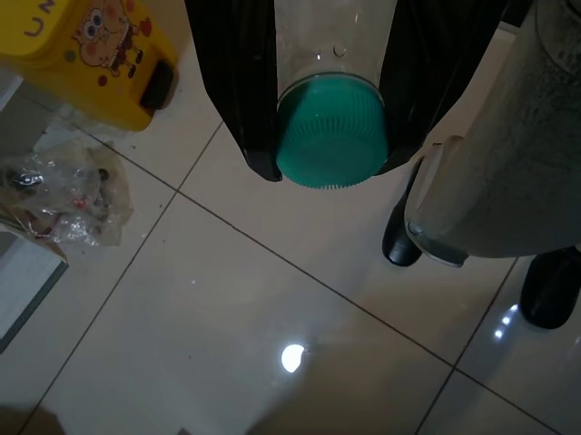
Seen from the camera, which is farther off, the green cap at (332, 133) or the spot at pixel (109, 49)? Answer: the spot at pixel (109, 49)
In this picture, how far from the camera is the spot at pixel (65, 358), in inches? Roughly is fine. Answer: 26 in
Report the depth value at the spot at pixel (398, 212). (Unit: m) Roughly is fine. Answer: 0.58 m
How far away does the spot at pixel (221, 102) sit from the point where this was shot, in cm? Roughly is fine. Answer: 7 cm
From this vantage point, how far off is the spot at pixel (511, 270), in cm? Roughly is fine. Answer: 55 cm
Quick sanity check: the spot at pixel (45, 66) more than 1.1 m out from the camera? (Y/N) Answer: N
